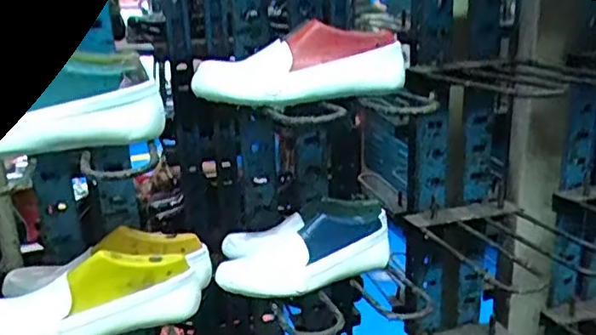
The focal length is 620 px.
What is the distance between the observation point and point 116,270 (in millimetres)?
733

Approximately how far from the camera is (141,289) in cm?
74.6

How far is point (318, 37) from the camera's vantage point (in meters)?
0.759

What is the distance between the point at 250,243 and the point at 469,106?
0.520m

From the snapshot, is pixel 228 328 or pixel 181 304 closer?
pixel 181 304

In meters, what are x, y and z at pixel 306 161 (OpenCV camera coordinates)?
(0.015, -0.009, 1.016)

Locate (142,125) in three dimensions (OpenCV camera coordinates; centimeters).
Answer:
(-17.1, -4.6, 68.2)

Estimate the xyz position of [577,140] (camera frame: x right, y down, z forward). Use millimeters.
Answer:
(534, -51, 1180)

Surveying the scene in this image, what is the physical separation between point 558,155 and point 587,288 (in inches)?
10.57

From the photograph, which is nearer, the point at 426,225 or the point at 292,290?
the point at 292,290

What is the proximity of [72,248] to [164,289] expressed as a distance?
0.820ft

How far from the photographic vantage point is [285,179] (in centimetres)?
102.5

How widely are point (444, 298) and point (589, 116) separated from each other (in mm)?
425

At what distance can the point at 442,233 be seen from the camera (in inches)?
41.62

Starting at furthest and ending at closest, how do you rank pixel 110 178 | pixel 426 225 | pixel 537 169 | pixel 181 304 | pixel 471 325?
pixel 537 169 > pixel 471 325 > pixel 426 225 > pixel 110 178 > pixel 181 304

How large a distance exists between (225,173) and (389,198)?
552mm

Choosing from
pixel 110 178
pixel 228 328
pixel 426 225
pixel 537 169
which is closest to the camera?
pixel 110 178

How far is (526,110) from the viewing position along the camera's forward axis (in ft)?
3.990

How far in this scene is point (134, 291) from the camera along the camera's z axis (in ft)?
2.434

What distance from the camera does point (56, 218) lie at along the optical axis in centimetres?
92.2

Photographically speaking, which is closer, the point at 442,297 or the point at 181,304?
the point at 181,304

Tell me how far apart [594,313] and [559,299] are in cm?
6.5

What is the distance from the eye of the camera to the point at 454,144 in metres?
1.134
